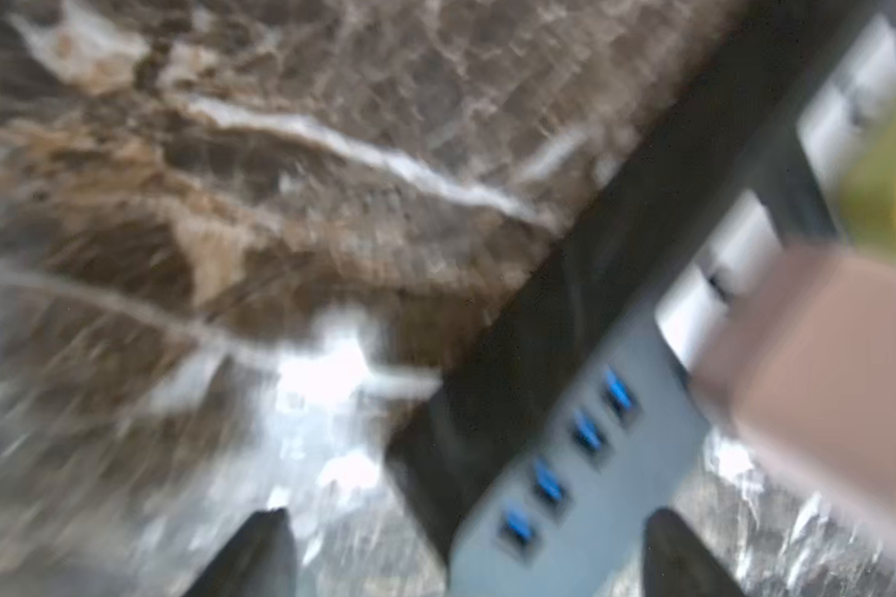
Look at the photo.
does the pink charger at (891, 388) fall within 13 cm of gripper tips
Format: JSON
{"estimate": true}
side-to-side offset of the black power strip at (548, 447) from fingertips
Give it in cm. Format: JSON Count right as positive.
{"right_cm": 1.7}
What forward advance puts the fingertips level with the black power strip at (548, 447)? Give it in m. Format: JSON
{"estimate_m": 0.015}
